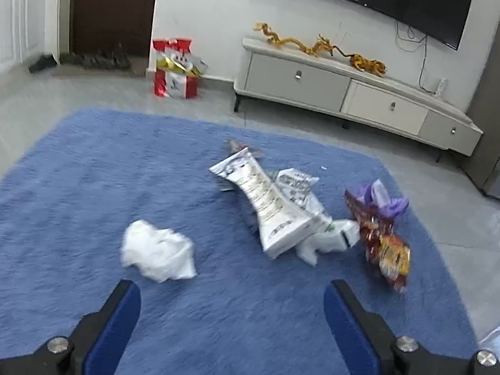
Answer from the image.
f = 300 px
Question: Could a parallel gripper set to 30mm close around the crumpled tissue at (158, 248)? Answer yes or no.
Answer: No.

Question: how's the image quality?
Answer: A bit soft and low-res, evenly lit

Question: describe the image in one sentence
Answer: A two-fingered gripper is over a blue rug scattered with wrappers and crumpled white tissue, with a low TV cabinet and a red and white bag by the wall behind.

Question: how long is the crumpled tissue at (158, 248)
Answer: That's around 68mm.

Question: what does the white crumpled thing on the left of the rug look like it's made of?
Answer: It looks like soft tissue paper.

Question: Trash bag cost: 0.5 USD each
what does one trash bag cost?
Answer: One trash bag costs 0.5 USD.

